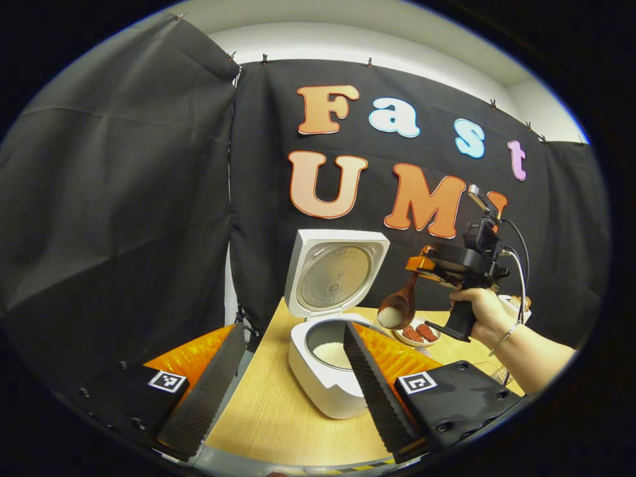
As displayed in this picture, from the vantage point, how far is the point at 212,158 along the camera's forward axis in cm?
70.8

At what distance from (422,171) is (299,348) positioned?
86.8cm

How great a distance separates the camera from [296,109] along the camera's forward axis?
779 mm

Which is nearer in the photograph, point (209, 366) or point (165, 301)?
point (209, 366)

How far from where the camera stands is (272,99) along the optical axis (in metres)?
0.775

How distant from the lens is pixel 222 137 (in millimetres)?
745

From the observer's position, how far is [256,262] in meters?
1.008

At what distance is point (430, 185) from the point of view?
0.808 metres

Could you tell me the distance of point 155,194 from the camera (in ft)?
1.517

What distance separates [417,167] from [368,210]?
311mm

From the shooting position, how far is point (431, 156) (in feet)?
2.546

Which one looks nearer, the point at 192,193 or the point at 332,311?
the point at 332,311

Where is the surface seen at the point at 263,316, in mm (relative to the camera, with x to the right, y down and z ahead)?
(-301, 502, 1096)

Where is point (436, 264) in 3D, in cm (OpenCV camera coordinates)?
(17.8, 4.1, 27.8)

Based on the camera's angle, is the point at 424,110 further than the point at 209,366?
Yes

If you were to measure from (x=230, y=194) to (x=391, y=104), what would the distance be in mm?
883

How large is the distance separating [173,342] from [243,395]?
1.393ft
